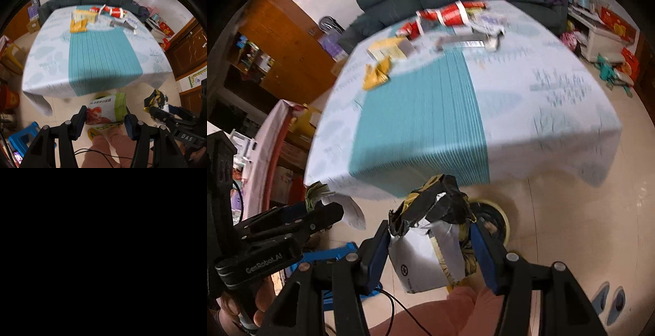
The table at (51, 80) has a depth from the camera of 7.0 in.
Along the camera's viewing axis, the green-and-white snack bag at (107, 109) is 3.7 in out.
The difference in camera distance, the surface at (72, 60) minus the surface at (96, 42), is -1.4 in.
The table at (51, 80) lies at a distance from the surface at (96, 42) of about 7.2 in.
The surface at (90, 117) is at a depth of 4.1 in.
